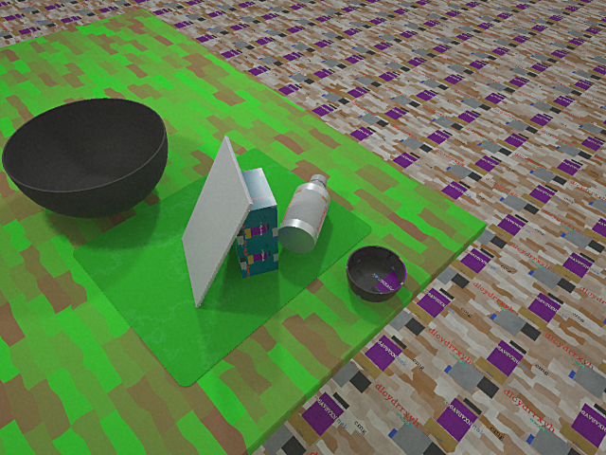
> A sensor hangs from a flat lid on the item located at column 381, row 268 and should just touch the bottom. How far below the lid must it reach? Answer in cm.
~2.8cm.
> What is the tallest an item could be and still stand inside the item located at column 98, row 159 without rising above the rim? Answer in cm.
~11.0cm.
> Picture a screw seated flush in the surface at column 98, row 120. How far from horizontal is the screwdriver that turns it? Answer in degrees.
~15°.
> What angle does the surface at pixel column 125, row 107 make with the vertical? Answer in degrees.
~4°.
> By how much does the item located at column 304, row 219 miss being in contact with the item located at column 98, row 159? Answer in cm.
~21.2cm.
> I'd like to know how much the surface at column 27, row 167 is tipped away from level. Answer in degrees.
~69°.
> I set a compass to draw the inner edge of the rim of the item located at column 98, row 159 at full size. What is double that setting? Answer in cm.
~23.7cm.
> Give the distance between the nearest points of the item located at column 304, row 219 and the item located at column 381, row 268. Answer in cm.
~5.5cm.
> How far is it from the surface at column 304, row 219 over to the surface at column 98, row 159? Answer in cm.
~42.5cm.
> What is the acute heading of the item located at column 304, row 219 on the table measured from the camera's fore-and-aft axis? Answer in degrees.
~14°.
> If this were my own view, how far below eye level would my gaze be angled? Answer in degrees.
~48°.
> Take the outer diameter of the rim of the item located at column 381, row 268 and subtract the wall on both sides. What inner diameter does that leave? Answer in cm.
~8.4cm.
